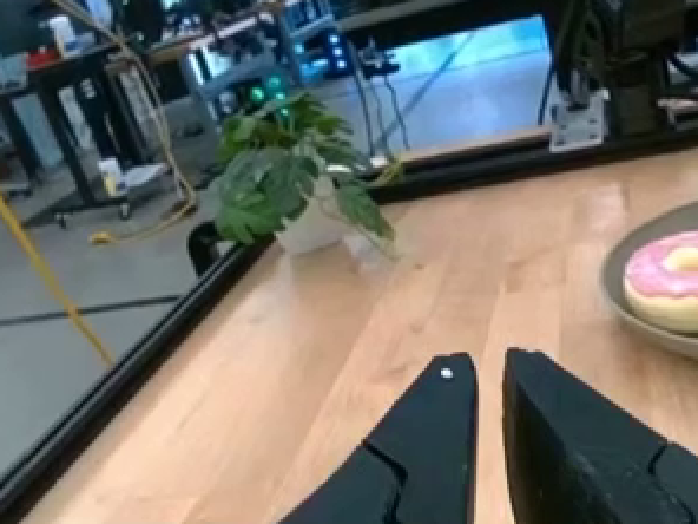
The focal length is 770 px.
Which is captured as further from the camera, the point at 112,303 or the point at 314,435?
the point at 112,303

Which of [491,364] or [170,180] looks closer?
[491,364]

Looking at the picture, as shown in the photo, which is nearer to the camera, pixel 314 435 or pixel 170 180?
pixel 314 435

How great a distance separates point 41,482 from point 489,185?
452mm

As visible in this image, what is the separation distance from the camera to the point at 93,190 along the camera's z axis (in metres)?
4.37

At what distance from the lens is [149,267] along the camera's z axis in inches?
132.97

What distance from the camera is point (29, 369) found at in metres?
2.76

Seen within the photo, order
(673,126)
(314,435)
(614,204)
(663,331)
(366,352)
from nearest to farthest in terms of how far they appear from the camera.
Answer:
(663,331)
(314,435)
(366,352)
(614,204)
(673,126)

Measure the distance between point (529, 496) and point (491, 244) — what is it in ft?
1.70

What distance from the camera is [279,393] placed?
19.17 inches

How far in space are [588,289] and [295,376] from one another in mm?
197

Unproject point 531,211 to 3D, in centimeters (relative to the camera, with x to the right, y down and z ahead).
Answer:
(15.5, -4.3, 63.4)

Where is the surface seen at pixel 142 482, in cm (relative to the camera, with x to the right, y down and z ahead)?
(-11.5, 12.4, 44.2)

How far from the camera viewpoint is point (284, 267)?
683mm

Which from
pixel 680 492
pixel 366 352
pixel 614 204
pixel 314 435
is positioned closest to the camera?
pixel 680 492

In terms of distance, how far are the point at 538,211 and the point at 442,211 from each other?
10.1 cm

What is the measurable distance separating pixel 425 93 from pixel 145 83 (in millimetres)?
1531

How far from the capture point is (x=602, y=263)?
465 mm

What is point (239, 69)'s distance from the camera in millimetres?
4373

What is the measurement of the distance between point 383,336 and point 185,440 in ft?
0.46

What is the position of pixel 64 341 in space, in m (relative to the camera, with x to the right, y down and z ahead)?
(-1.036, 0.288, 2.900)

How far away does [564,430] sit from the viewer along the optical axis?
3.06 inches

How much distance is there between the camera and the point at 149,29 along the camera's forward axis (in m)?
4.30
